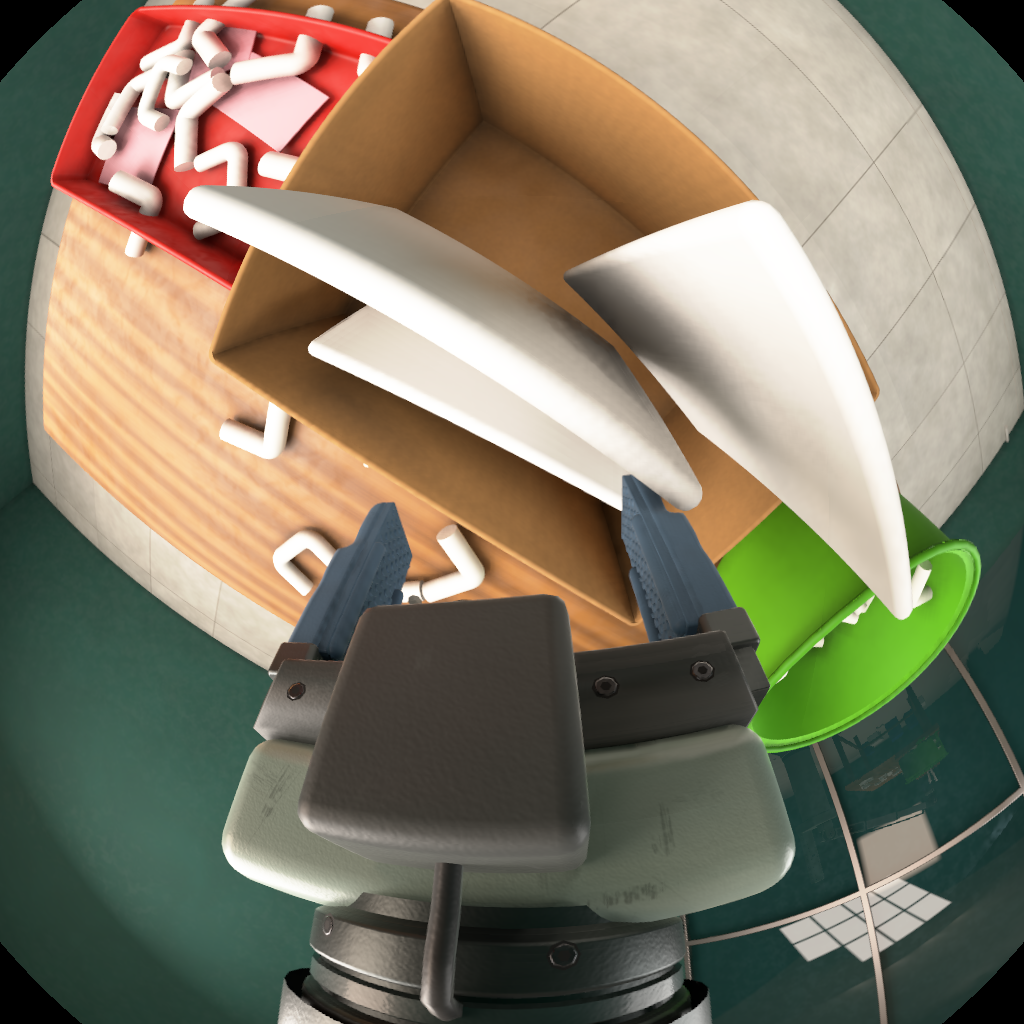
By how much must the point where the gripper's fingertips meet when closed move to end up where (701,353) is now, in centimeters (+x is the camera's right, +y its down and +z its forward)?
(7.0, -6.1, -2.9)

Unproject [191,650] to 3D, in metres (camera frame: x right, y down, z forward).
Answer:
(-1.867, 0.807, 1.730)

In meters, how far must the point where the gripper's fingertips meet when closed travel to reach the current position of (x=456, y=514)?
0.09

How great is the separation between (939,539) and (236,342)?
2.288ft

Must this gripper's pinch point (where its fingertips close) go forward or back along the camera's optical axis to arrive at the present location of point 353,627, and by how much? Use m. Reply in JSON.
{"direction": "back", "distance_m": 0.056}

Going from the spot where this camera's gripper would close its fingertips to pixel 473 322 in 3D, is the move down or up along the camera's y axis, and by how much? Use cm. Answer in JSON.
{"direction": "up", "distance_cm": 5.2}

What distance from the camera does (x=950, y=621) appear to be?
340 millimetres

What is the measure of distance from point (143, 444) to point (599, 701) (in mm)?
734

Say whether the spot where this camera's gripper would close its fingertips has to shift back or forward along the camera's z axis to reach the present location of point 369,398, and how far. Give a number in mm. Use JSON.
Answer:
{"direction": "forward", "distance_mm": 118}

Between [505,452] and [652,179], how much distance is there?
0.862 ft

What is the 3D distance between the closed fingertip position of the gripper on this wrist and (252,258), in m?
0.20

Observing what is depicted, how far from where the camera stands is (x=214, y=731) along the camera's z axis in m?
1.52

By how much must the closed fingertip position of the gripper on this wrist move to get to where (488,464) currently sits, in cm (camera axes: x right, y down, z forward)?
(-1.8, -4.1, 16.8)

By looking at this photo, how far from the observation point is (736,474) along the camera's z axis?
0.28 m

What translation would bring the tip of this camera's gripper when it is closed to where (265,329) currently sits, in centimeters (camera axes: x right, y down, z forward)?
(-17.7, -13.4, 7.4)

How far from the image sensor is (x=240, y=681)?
1838 millimetres

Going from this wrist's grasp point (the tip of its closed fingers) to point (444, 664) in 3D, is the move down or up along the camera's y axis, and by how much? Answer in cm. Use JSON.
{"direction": "down", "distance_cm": 1.6}

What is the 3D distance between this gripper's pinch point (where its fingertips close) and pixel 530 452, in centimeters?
8.6

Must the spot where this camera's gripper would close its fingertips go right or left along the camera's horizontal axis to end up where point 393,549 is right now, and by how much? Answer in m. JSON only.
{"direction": "left", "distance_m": 0.044}

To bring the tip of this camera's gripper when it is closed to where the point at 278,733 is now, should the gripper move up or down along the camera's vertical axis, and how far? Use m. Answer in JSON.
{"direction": "down", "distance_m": 0.040}
